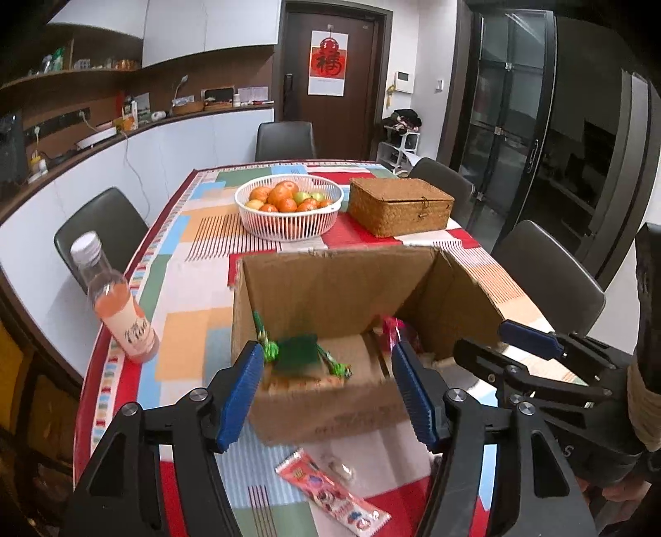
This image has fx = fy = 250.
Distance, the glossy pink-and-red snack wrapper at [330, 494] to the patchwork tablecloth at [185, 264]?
They're about 46.3 cm apart.
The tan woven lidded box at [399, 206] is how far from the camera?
About 53.4 cm.
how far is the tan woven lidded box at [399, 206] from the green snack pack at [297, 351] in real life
The distance is about 39.2 cm.
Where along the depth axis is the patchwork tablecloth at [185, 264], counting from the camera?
The patchwork tablecloth at [185, 264] sits about 45.4 cm away.
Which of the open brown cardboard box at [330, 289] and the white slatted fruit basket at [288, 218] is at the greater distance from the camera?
Probably the white slatted fruit basket.
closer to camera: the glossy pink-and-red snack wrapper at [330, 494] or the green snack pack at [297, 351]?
The glossy pink-and-red snack wrapper, I think.
